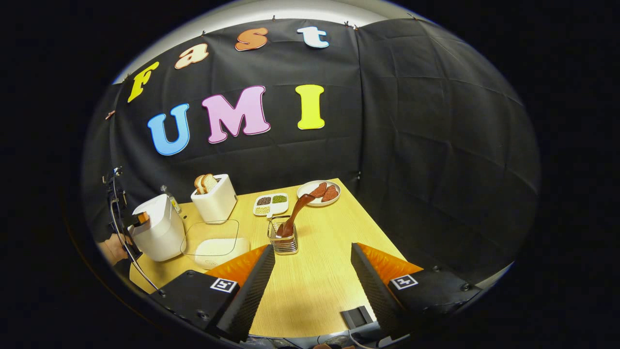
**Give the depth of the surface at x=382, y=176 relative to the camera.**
88.1 cm.

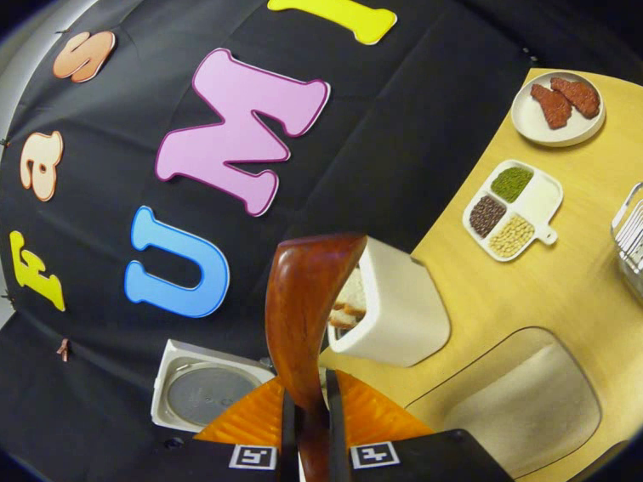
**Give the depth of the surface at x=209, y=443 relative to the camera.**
6.0 cm.

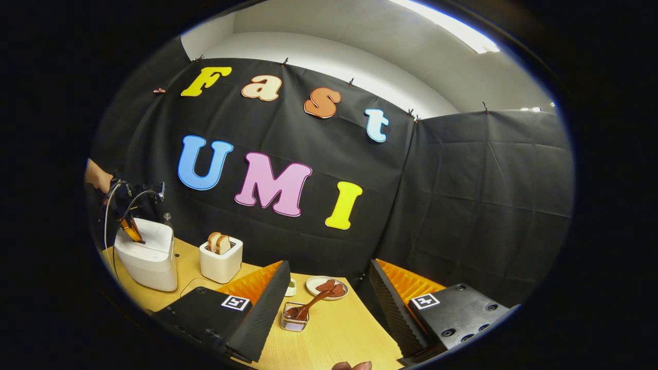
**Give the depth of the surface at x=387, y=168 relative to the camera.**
107.0 cm.

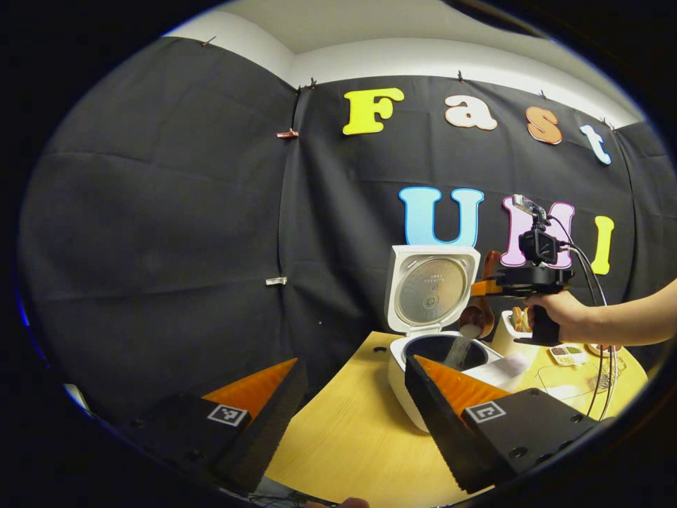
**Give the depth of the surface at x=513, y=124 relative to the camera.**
60.6 cm.

